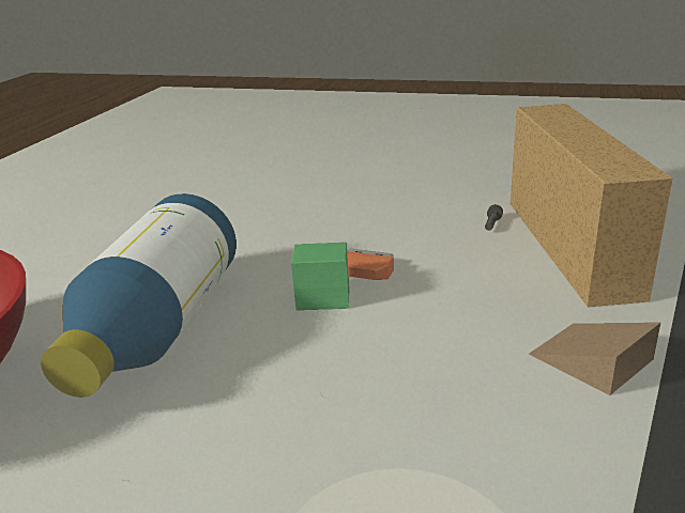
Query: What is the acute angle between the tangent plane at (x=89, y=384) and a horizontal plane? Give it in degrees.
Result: 90
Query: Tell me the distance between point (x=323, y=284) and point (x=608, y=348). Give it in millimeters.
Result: 160
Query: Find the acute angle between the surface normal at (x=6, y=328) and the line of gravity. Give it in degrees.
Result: 73
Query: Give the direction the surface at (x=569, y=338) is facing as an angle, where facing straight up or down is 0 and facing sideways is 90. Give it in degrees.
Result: 26
